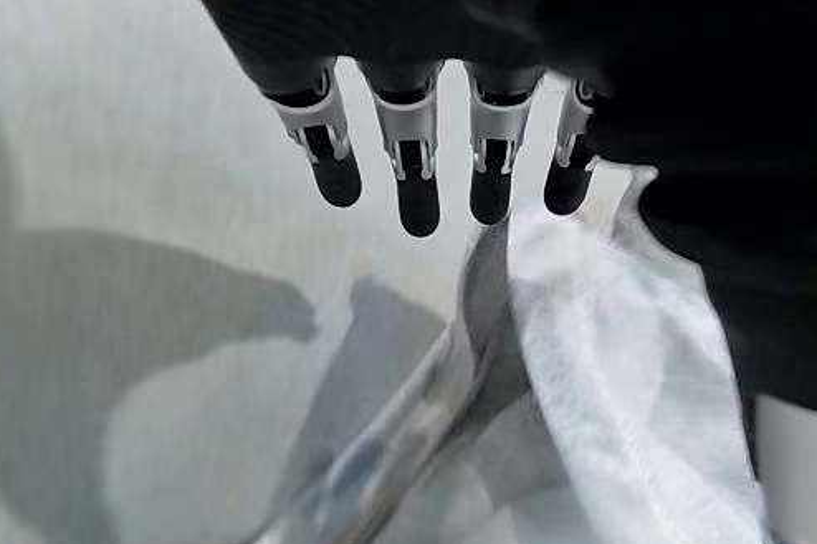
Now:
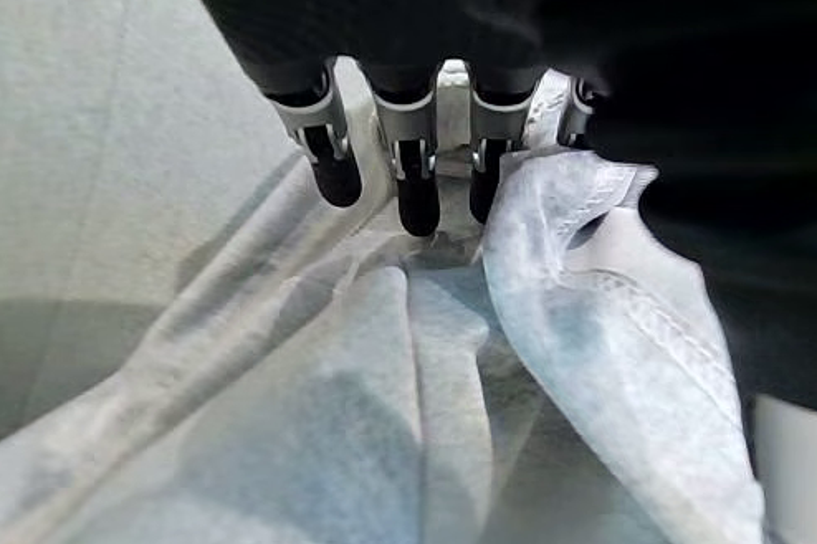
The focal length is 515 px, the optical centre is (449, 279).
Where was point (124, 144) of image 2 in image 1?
[329, 344]
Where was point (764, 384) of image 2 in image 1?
on the gripper
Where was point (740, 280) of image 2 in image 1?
on the gripper
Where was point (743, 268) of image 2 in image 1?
on the gripper
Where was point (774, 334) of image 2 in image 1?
on the gripper
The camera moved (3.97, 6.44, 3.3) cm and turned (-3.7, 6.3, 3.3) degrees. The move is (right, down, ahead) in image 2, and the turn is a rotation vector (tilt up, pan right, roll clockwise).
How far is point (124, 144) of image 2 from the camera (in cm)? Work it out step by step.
Match in image 1: (329, 344)
Lens distortion: small
Without the rotation = (329, 344) rotated by (3.7, -6.3, -3.3) degrees = (272, 321)
Parallax in y = 321 - 144 = 177 px
Pixels from centre = 321 - 279 = 42 px
Depth = (focal length * move down - pixels from centre * move ahead) / parallax = (515 * 6.44 - 42 * 3.3) / 177 = (3316.6 - 138.6) / 177 = 3178 / 177 = 18.0 cm
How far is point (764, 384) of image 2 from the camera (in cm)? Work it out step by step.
Match in image 1: it moves with the camera, so can't triangulate
Depth: about 6.5 cm
